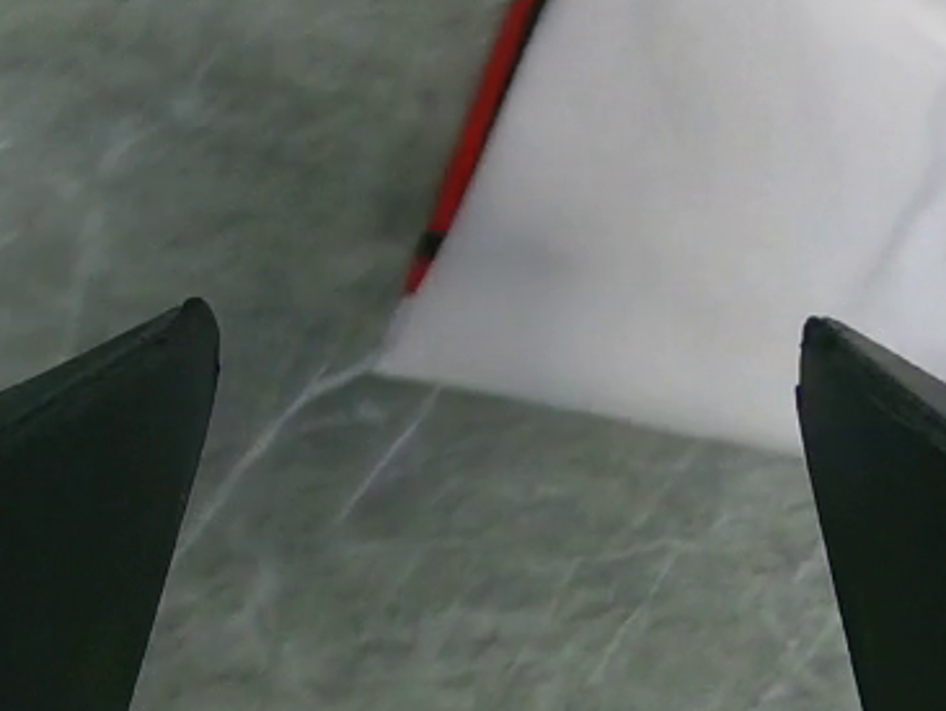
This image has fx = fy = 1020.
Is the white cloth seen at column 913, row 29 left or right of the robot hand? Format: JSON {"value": "right"}
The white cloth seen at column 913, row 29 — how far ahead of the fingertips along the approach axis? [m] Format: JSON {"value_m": 0.133}
